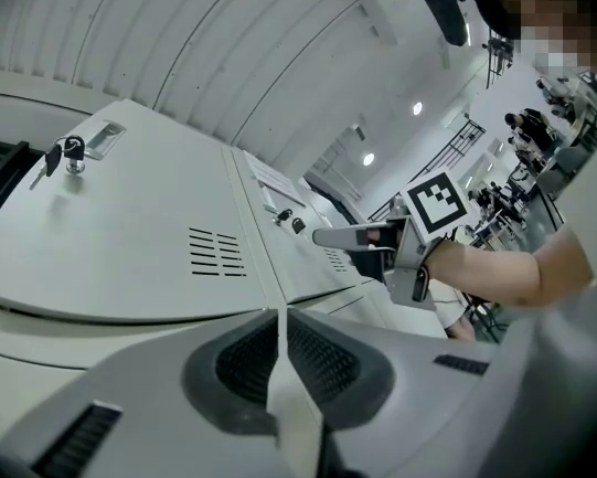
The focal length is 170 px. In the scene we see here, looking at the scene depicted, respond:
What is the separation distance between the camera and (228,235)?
210 mm

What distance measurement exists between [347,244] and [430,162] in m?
7.602

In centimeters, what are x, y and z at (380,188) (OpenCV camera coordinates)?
(330.2, -199.5, 621.7)

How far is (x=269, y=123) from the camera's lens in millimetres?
1330

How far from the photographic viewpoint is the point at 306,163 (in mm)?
1608

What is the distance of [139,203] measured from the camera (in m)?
0.129

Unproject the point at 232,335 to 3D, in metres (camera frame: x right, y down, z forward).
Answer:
(-0.030, 0.045, 0.068)

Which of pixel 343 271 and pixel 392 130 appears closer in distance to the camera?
pixel 343 271

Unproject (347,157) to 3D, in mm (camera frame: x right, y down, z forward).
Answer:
(1595, -2601, 4931)

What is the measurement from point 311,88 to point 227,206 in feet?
5.387

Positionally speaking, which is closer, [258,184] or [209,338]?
[209,338]

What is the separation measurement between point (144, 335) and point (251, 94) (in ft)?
5.285

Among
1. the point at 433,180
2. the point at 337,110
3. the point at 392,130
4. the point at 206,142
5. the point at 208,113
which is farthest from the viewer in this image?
the point at 392,130

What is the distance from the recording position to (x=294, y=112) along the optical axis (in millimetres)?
1329

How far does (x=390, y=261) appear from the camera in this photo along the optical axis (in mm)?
227

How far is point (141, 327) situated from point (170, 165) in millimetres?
225

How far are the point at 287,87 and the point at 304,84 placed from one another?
0.161 m

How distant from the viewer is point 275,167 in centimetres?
168.1

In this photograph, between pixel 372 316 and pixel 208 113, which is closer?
pixel 372 316

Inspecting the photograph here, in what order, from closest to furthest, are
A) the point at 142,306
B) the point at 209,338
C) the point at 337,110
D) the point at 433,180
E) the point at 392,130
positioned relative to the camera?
the point at 209,338 < the point at 142,306 < the point at 433,180 < the point at 337,110 < the point at 392,130

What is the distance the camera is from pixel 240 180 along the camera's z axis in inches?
13.04

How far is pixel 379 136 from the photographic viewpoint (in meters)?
4.704

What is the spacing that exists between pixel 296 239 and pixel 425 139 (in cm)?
798.4
